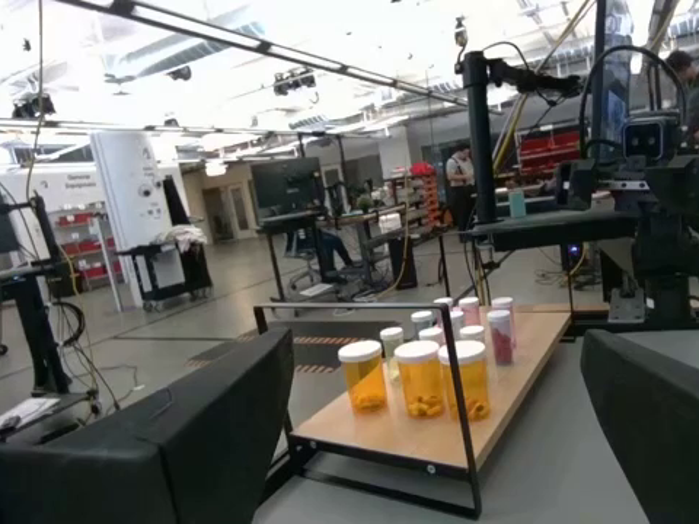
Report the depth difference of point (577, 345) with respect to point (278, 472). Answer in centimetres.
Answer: Looks like 16.2 cm.
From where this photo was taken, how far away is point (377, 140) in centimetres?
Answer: Close to 457.6 cm.
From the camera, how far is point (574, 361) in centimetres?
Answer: 59.6 cm or so.
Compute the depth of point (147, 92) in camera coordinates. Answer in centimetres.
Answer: Somewhere near 453.1 cm.
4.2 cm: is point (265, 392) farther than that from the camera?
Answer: Yep.
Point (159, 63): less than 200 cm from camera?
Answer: Nope.
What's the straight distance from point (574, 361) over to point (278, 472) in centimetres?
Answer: The distance is about 39.4 cm.
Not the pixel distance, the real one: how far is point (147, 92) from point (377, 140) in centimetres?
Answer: I'd say 215.7 cm.
